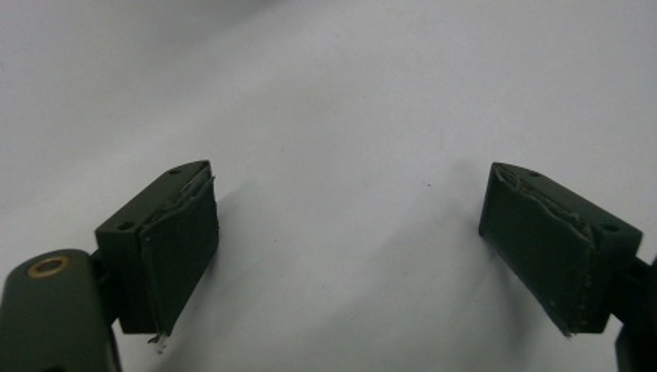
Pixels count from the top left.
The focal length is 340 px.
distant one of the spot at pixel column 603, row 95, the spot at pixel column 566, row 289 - the spot at pixel column 603, row 95
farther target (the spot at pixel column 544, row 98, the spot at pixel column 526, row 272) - the spot at pixel column 544, row 98
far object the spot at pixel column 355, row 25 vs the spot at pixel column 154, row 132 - the spot at pixel column 355, row 25
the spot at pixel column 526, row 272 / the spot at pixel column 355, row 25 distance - 112mm
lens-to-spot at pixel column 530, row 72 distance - 131mm
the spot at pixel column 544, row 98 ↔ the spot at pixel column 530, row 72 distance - 13mm
